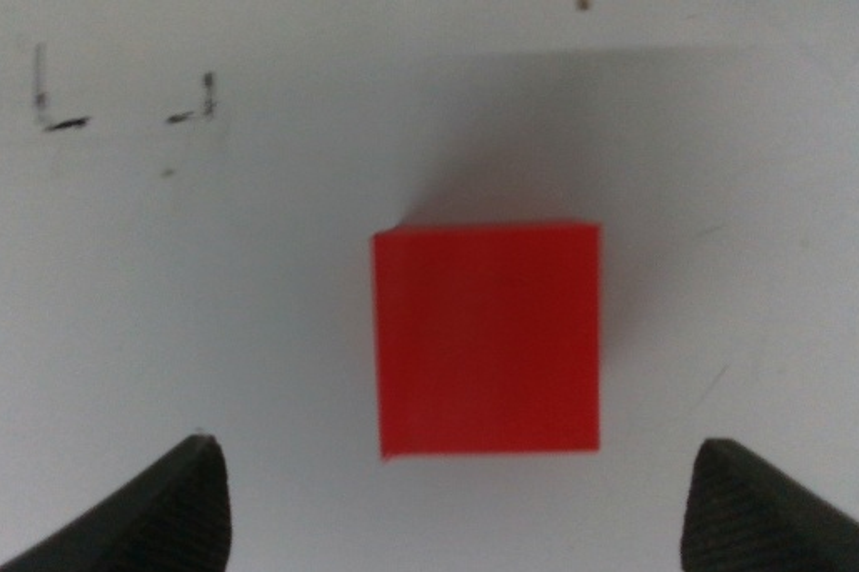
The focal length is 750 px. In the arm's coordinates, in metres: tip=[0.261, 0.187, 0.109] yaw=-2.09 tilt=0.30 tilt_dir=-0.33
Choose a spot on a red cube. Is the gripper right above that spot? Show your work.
Red cube: pixel (491, 341)
Going straight down, the gripper lands at: (450, 433)
Offset right in the image ≈ 0.010 m
Offset up in the image ≈ 0.022 m
Image right, in the arm's axes = (cos(yaw), sin(yaw)) = (cos(-2.09), sin(-2.09)) = (-0.496, -0.868)
Image up, in the arm's axes = (-sin(yaw), cos(yaw)) = (0.868, -0.496)
Move = offset right × image right + offset up × image up = 0.010 × (-0.496, -0.868) + 0.022 × (0.868, -0.496) = (0.014, -0.020) m
Target = tip + move = (0.261, 0.187) + (0.014, -0.020) = (0.275, 0.167) m
Length of the move = √(0.014² + (-0.020)²) = 0.024 m
Lined up (within 0.02 m)? 0.024 ≥ 0.02, so no
